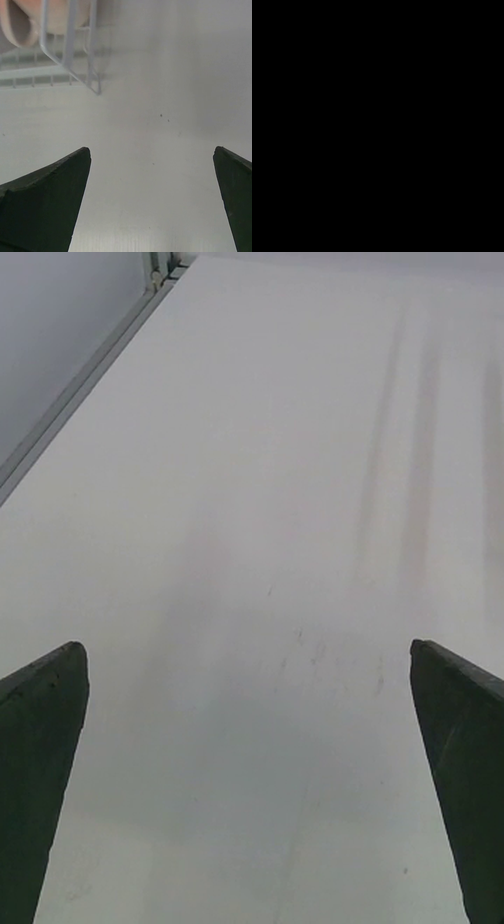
Prompt: Straight-line distance, gripper fingertips to the peach-pink cup @ [17, 21] (inches)? Round it. Say it as you would aloud.
Response: nine inches

